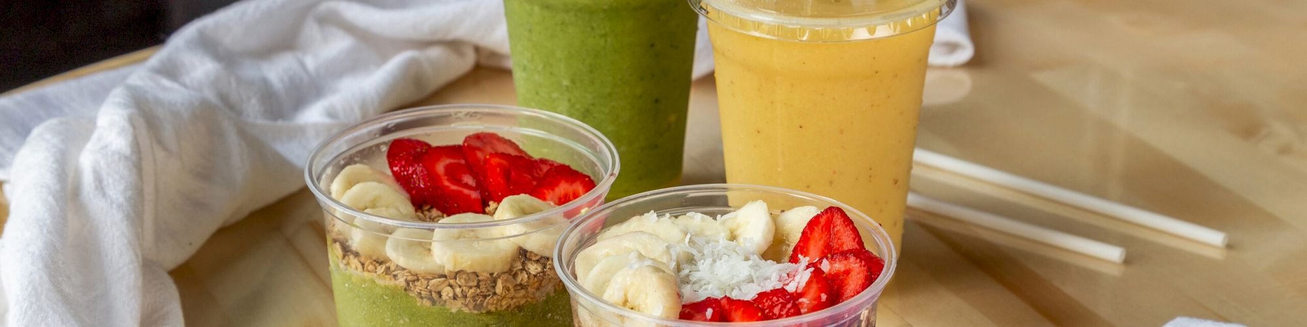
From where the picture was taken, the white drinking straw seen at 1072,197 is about 75.9 centimetres away.
